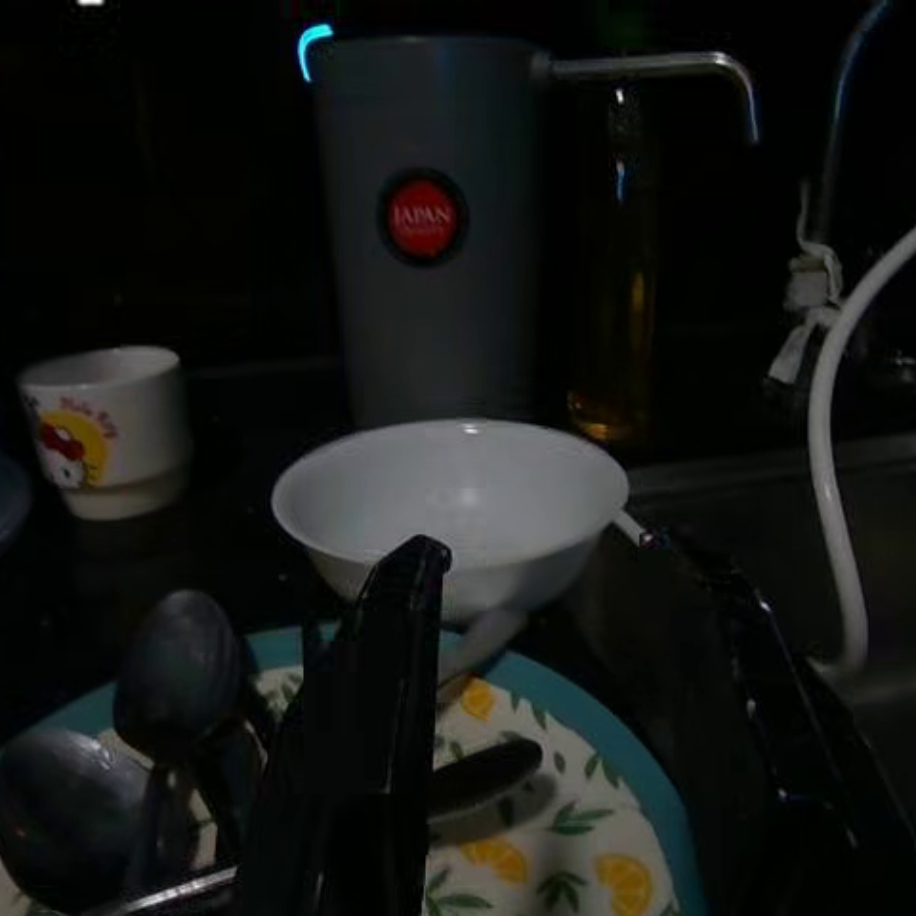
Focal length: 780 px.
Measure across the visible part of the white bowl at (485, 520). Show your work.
Actual size ≈ 14.0 cm
Edges: (277, 520), (611, 520)
Apparent size = 611 - 277 = 334 px
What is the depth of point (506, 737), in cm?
25.3
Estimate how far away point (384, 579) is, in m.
0.097
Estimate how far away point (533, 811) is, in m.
0.226
